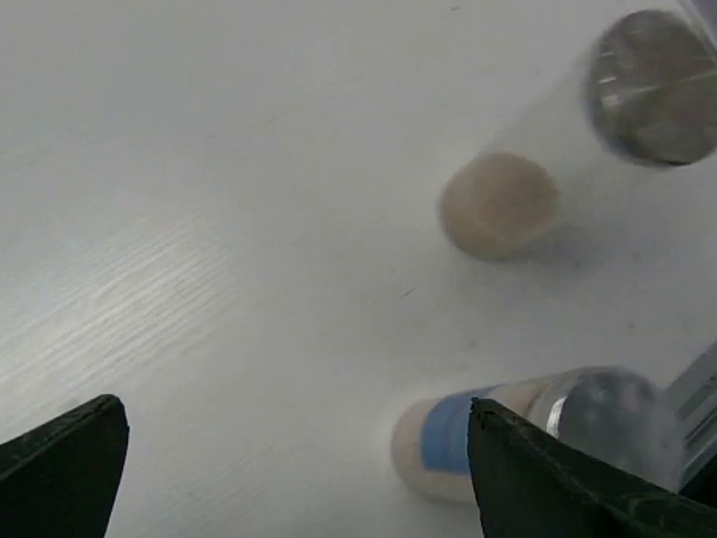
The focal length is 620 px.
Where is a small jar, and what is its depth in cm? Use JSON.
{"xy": [638, 110], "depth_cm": 24.8}
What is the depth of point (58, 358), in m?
0.317
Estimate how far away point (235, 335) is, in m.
0.344
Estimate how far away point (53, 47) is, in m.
0.343
